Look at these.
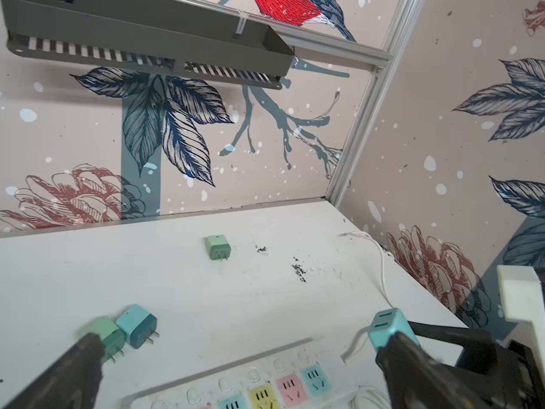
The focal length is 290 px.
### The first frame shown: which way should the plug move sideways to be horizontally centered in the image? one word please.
left

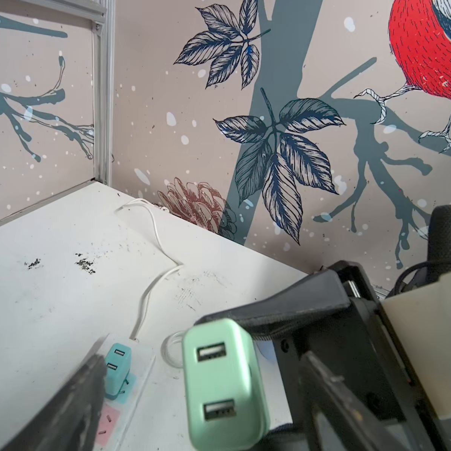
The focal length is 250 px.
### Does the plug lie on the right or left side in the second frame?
left

